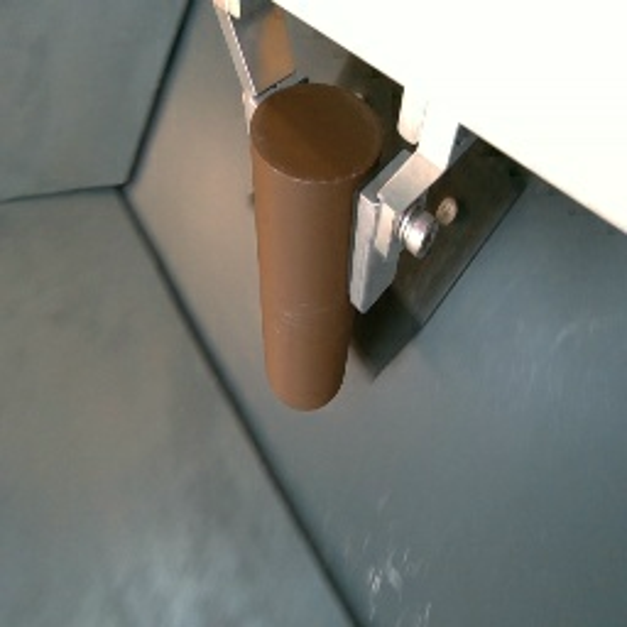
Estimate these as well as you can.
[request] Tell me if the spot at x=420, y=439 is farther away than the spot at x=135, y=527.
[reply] no
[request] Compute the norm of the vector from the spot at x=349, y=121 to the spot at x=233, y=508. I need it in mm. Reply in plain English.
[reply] Close to 239 millimetres.
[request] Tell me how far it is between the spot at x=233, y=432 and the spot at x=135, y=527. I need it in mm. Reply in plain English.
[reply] Just about 87 millimetres.
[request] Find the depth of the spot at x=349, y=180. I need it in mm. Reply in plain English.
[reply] Roughly 107 millimetres.
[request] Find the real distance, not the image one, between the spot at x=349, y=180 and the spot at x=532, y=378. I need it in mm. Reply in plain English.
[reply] roughly 153 millimetres
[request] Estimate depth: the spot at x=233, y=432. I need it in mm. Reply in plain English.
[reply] Maybe 306 millimetres.
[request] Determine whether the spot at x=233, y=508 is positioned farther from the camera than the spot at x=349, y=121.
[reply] yes
